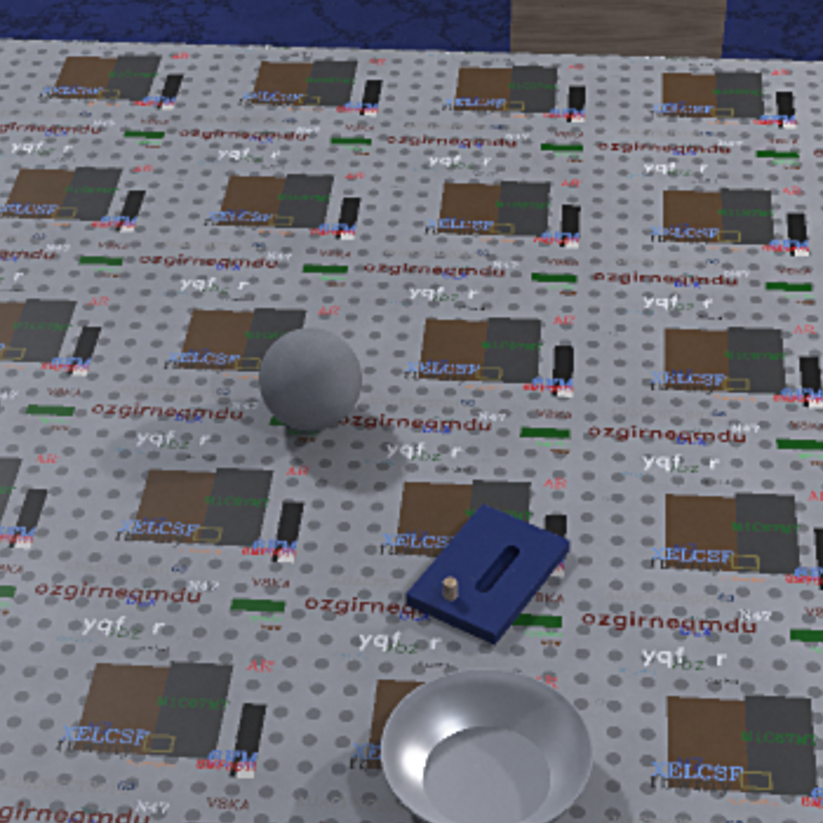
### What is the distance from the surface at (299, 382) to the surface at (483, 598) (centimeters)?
19

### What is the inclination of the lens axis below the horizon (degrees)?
42

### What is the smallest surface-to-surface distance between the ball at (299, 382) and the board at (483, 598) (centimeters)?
11

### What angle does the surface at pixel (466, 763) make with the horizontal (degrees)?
0

